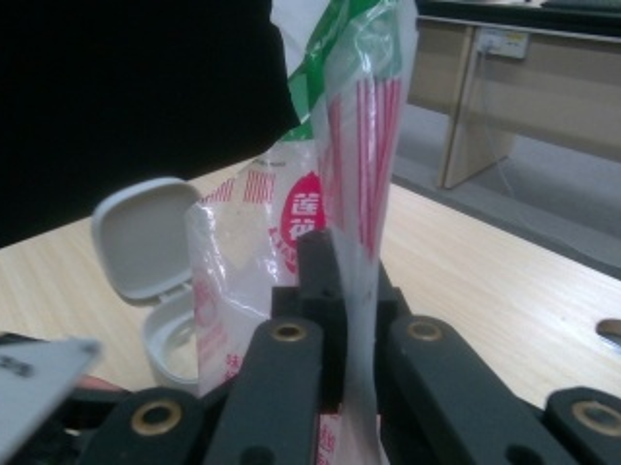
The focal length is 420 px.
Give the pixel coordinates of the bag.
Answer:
[359, 124]

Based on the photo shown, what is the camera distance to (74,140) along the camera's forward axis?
71.0 cm

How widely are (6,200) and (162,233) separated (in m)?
0.582

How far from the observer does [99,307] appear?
0.419m

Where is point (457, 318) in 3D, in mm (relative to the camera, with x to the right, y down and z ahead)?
(140, 83, 411)

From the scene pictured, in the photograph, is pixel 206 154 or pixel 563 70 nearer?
pixel 206 154

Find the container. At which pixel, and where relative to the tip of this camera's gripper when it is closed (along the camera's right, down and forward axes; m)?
[171, 340], offset (-0.095, 0.065, 0.161)

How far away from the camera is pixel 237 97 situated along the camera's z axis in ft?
2.871

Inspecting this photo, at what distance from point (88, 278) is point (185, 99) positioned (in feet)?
1.531

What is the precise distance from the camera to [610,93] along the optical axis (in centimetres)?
137.4

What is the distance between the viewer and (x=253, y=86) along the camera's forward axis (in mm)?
886

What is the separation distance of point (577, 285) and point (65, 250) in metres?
0.579

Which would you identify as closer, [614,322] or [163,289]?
[163,289]

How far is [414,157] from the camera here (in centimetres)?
221.6

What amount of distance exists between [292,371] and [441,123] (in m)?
2.399

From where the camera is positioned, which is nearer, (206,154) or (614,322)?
(614,322)

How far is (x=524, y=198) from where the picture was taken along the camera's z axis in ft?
6.175

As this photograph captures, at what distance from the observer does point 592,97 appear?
4.620 feet

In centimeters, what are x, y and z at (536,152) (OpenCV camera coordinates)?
(117.8, -42.1, 225.3)
